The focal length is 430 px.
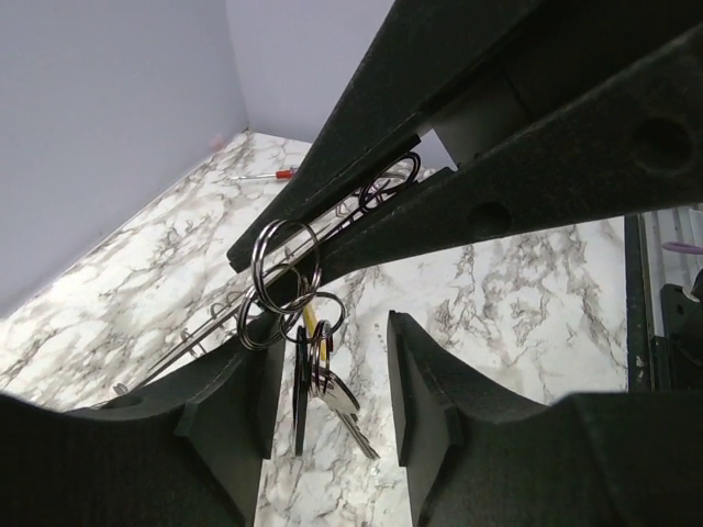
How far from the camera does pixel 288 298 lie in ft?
0.399

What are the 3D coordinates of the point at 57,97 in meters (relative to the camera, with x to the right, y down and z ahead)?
(-0.373, -0.215, 0.533)

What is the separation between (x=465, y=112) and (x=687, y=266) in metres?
0.636

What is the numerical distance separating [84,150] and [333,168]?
2.050 ft

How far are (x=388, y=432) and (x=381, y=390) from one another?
4.6cm

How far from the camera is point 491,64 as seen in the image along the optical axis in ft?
0.291

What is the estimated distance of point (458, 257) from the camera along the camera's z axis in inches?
23.57

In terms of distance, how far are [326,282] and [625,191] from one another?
0.235 feet

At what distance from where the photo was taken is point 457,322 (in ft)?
1.697

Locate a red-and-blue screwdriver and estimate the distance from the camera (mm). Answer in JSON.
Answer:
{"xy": [269, 175], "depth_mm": 752}

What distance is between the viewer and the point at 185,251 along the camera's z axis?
61.6 centimetres

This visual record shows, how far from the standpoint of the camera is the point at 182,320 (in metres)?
0.524

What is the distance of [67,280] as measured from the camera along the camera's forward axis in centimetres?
57.7

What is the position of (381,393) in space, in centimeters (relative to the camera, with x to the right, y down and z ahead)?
(2.8, 13.0, 45.0)

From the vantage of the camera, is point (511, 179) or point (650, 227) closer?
point (511, 179)

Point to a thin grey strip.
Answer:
[199,342]

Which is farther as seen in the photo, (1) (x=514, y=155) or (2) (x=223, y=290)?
(2) (x=223, y=290)

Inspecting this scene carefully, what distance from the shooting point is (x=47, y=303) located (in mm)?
548

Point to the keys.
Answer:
(331,396)

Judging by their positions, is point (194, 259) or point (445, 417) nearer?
point (445, 417)
